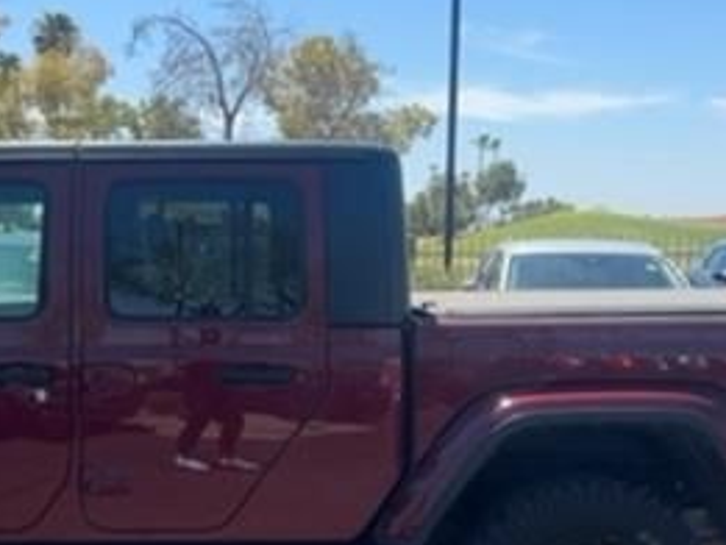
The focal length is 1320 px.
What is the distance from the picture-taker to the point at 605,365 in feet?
14.8

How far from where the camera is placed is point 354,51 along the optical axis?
121 feet

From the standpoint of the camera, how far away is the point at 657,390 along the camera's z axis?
4531 mm

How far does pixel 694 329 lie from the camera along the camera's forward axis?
4608 millimetres

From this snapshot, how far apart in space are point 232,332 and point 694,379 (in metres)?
1.55

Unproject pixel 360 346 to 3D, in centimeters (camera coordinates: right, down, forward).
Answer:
(-1, 25, 446)

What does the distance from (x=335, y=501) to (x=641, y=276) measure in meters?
7.63

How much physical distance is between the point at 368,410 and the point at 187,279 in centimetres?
76

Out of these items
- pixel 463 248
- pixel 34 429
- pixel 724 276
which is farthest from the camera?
pixel 463 248

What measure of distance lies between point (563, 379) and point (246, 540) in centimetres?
120

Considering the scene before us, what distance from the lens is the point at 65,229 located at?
14.6 feet

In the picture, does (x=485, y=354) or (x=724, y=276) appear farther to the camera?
(x=724, y=276)

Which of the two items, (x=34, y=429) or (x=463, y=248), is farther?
(x=463, y=248)

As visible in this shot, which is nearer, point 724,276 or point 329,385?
point 329,385

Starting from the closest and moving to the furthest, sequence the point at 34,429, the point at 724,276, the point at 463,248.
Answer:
the point at 34,429, the point at 724,276, the point at 463,248

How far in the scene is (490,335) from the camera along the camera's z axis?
450 cm

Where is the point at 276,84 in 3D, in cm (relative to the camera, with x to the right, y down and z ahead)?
(-215, -459, 3294)

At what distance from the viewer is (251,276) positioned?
4.51 metres

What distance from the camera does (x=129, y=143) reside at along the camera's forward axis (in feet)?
15.2

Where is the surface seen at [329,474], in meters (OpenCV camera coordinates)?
(-0.11, 0.68, 4.45)

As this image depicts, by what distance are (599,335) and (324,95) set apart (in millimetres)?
31717

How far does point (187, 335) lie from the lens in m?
4.40

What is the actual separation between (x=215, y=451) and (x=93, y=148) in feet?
3.74
